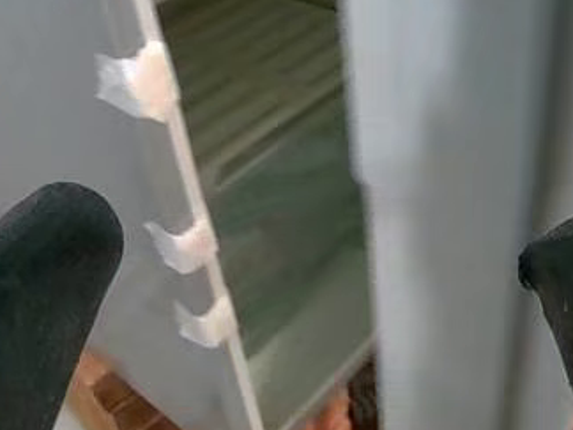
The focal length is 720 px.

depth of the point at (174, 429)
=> ~906 mm.
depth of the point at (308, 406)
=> ~664 mm.
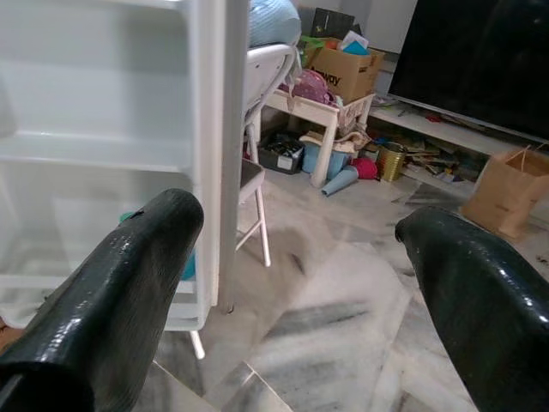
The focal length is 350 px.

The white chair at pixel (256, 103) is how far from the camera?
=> ~800 mm.
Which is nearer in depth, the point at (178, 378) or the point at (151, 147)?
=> The point at (151, 147).
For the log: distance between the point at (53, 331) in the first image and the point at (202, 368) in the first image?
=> ~520 mm.
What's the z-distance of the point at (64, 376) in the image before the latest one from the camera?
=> ~91 mm.
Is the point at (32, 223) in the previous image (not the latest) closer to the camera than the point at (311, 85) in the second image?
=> Yes.
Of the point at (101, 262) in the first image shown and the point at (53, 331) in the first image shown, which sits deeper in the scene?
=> The point at (101, 262) in the first image shown.
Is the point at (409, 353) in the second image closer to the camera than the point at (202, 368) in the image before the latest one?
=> No.
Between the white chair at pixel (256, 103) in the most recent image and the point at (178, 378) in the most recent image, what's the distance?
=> ~693 mm.
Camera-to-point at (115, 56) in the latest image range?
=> ~465 mm.
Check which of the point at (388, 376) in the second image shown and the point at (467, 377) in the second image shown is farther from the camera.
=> The point at (388, 376) in the second image shown.
